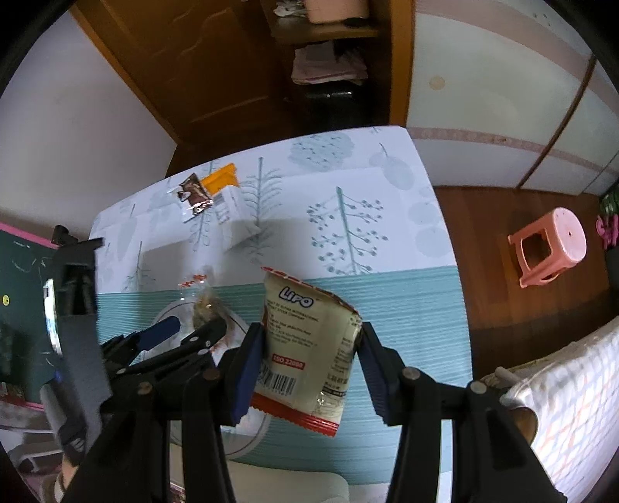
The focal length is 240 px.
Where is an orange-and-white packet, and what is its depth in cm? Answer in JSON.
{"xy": [312, 329], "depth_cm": 9.9}
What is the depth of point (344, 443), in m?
0.183
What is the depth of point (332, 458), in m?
0.179
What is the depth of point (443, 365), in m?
0.188
